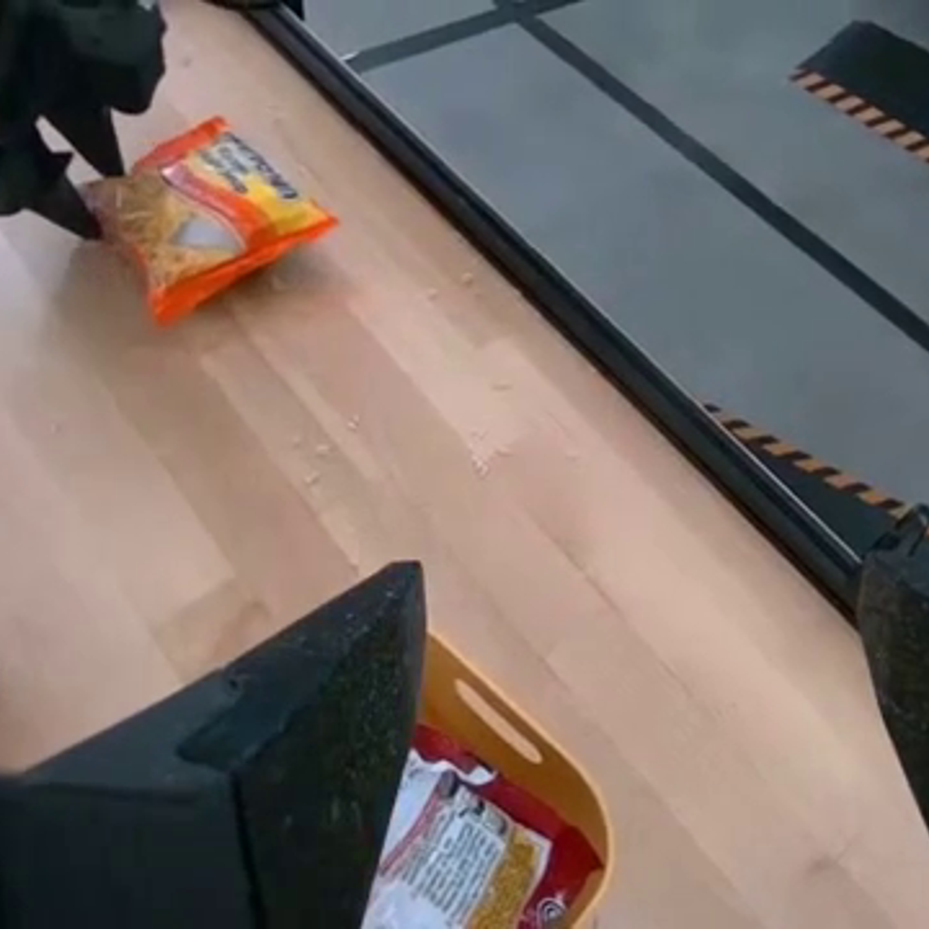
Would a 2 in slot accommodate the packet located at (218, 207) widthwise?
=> No
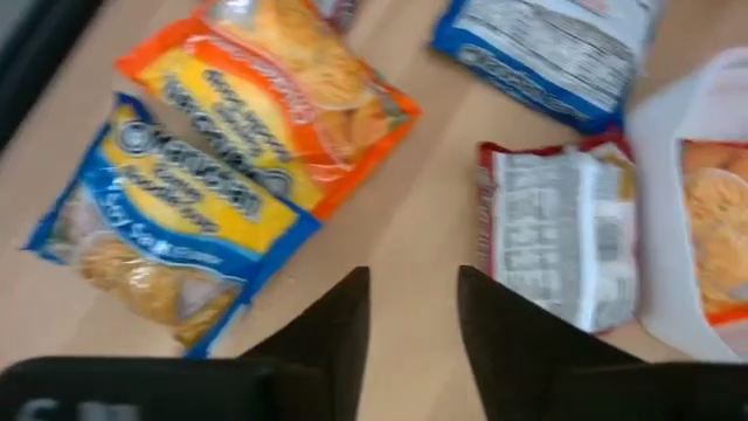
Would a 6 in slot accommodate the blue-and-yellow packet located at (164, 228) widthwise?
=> Yes
